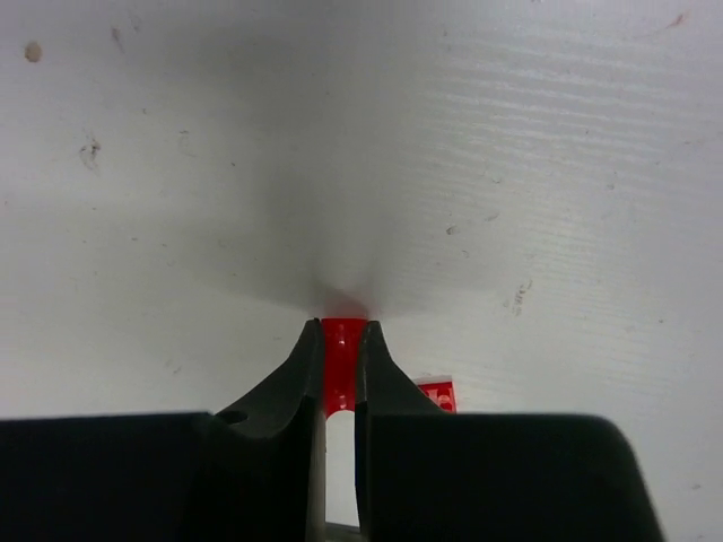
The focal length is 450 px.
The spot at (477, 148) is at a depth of 12.2 cm.
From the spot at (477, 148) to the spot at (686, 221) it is 6.7 cm.
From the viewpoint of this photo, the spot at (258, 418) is 7.2 cm away.
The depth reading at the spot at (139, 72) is 11.7 cm.
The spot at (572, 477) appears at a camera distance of 3.1 cm.
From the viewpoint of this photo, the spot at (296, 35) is 11.0 cm away.
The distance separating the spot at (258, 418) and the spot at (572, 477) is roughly 5.3 cm.
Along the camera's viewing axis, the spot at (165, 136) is 12.6 cm out.
